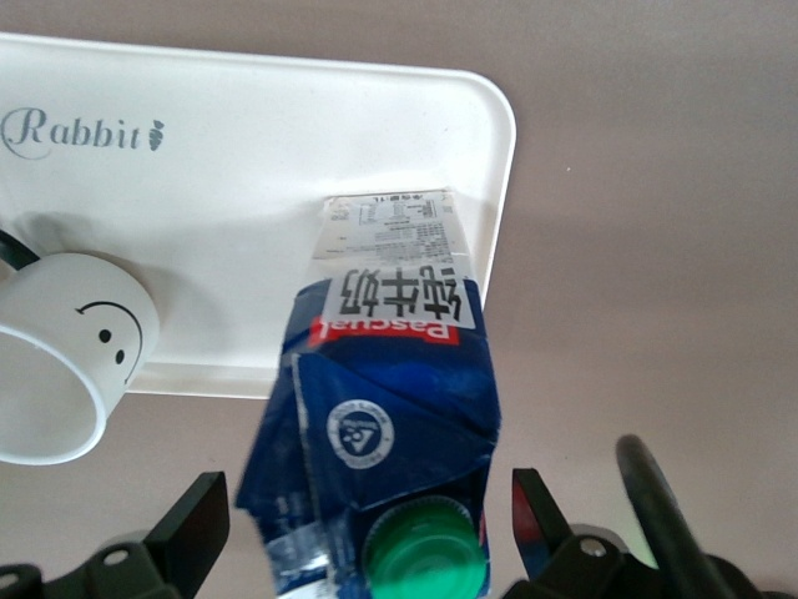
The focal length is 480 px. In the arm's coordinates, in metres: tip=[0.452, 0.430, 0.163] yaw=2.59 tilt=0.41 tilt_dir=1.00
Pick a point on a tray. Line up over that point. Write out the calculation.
Tray: at (187, 167)
Going straight down, the gripper lands at: (383, 264)
Gap right in the image ≈ -0.110 m
Gap up in the image ≈ 0.064 m
Image right, in the arm's axes = (cos(yaw), sin(yaw)) = (cos(2.59), sin(2.59)) = (-0.852, 0.524)
Image up, in the arm's axes = (-sin(yaw), cos(yaw)) = (-0.524, -0.852)
Move = gap right × image right + gap up × image up = -0.110 × (-0.852, 0.524) + 0.064 × (-0.524, -0.852) = (0.060, -0.112) m
Target = tip + move = (0.452, 0.430) + (0.060, -0.112) = (0.512, 0.318) m
Length of the move = √(0.060² + (-0.112)²) = 0.127 m
Lined up to begin with (within 0.02 m)? 0.127 ≥ 0.02, so no
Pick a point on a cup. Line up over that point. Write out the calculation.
Cup: at (79, 321)
Going straight down, the gripper lands at: (383, 264)
Gap right in the image ≈ -0.157 m
Gap up in the image ≈ 0.001 m
Image right, in the arm's axes = (cos(yaw), sin(yaw)) = (cos(2.59), sin(2.59)) = (-0.852, 0.524)
Image up, in the arm's axes = (-sin(yaw), cos(yaw)) = (-0.524, -0.852)
Move = gap right × image right + gap up × image up = -0.157 × (-0.852, 0.524) + 0.001 × (-0.524, -0.852) = (0.133, -0.083) m
Target = tip + move = (0.452, 0.430) + (0.133, -0.083) = (0.585, 0.347) m
Length of the move = √(0.133² + (-0.083)²) = 0.157 m
Lined up to begin with (within 0.02 m)? 0.157 ≥ 0.02, so no
